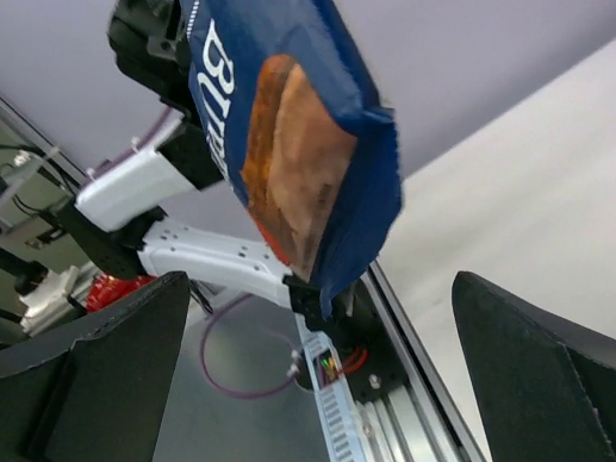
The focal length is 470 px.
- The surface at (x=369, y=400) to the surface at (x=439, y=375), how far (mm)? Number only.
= 83
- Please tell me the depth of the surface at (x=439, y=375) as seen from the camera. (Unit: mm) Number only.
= 518
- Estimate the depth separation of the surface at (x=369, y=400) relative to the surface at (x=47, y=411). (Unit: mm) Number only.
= 454
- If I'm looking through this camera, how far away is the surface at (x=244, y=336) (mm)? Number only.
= 763
